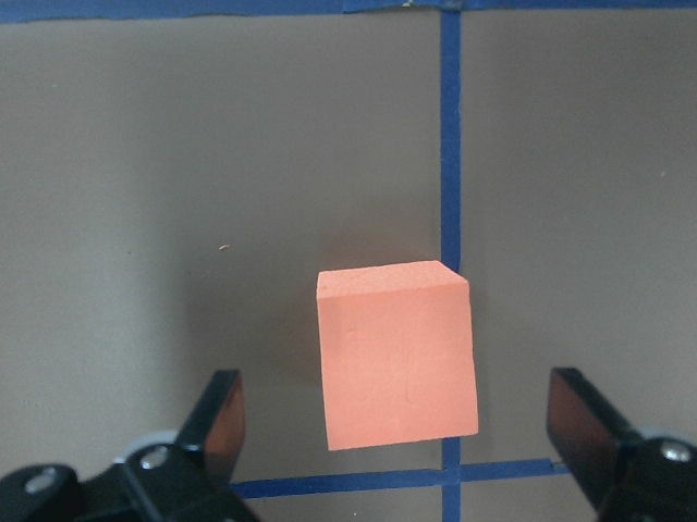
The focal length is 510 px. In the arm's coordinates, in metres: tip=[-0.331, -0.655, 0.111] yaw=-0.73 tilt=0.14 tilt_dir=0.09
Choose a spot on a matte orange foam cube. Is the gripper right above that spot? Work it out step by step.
Matte orange foam cube: at (395, 321)
Spot straight below the gripper: (380, 349)
Error right in the image: about 0.006 m
Error up in the image: about 0.011 m
Image right, in the arm's axes = (cos(yaw), sin(yaw)) = (cos(-0.73), sin(-0.73)) = (0.745, -0.667)
Image up, in the arm's axes = (-sin(yaw), cos(yaw)) = (0.667, 0.745)
Move = error right * image right + error up * image up = 0.006 * (0.745, -0.667) + 0.011 * (0.667, 0.745) = (0.012, 0.004) m
New position = tip + move = (-0.331, -0.655) + (0.012, 0.004) = (-0.319, -0.651) m
Length of the move = sqrt(0.012^2 + 0.004^2) = 0.013 m
Lined up (within 0.02 m)? 0.013 < 0.02, so yes
